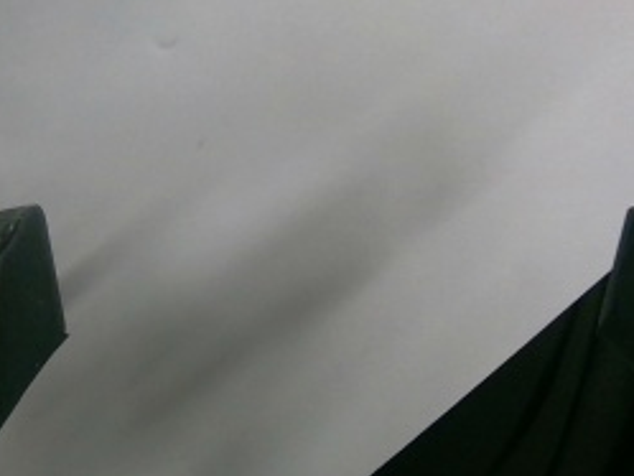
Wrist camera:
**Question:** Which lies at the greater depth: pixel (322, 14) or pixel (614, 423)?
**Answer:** pixel (614, 423)

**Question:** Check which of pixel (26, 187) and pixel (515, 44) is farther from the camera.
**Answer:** pixel (515, 44)

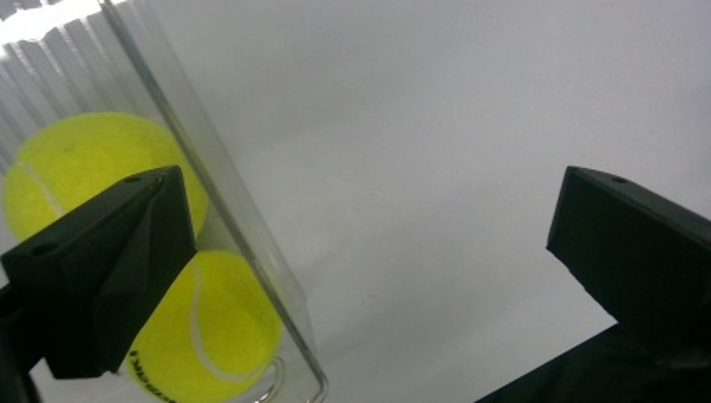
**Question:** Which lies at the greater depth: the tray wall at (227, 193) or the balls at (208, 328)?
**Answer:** the tray wall

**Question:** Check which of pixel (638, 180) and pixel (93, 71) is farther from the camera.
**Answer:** pixel (638, 180)

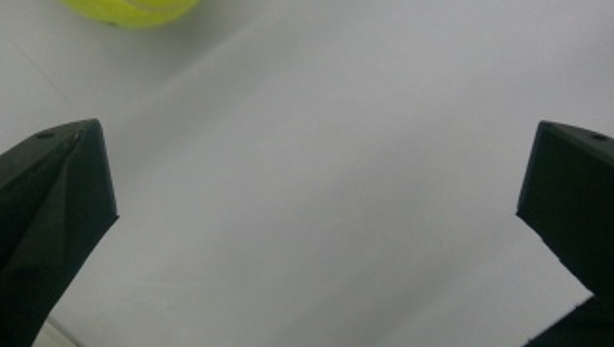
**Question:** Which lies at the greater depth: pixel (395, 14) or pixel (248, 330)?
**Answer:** pixel (248, 330)

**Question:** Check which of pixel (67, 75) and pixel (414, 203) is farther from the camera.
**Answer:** pixel (414, 203)

